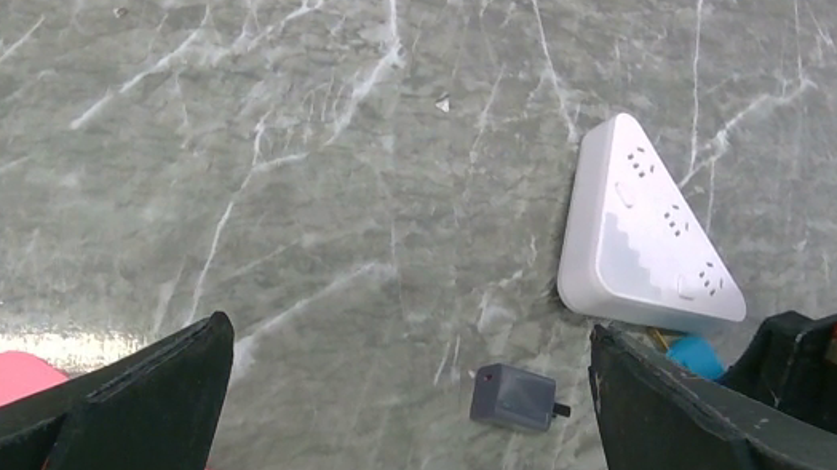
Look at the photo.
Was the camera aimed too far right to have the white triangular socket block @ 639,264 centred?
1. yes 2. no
2
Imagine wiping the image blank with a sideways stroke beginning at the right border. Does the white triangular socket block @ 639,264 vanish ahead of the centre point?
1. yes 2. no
1
